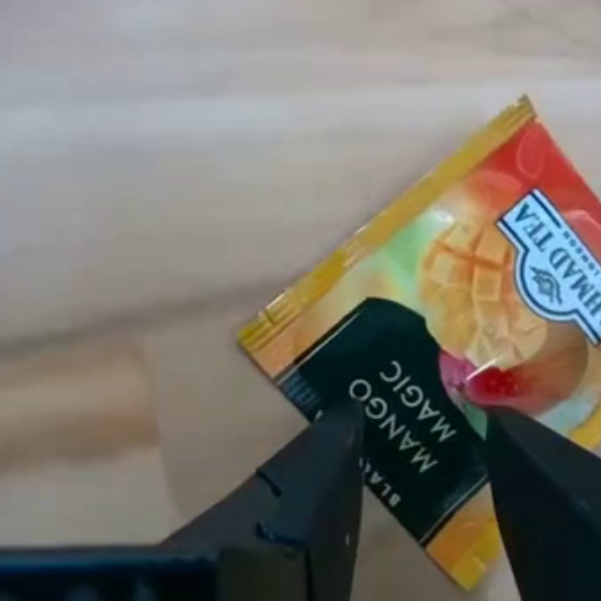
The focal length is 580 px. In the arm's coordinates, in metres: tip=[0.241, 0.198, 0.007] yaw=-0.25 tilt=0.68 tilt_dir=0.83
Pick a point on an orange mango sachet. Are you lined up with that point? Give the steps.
Orange mango sachet: at (487, 331)
Going straight down, the gripper lands at: (427, 428)
Gap right in the picture: about 0.013 m
Gap up in the picture: about 0.019 m
Picture right, in the arm's axes = (cos(yaw), sin(yaw)) = (cos(-0.25), sin(-0.25)) = (0.969, -0.247)
Picture up, in the arm's axes = (-sin(yaw), cos(yaw)) = (0.247, 0.969)
Move = gap right * picture right + gap up * picture up = 0.013 * (0.969, -0.247) + 0.019 * (0.247, 0.969) = (0.017, 0.015) m
Goal = tip + move = (0.241, 0.198) + (0.017, 0.015) = (0.258, 0.213) m
Distance to move = sqrt(0.017^2 + 0.015^2) = 0.023 m
Lined up (within 0.02 m)? 0.023 >= 0.02, so no
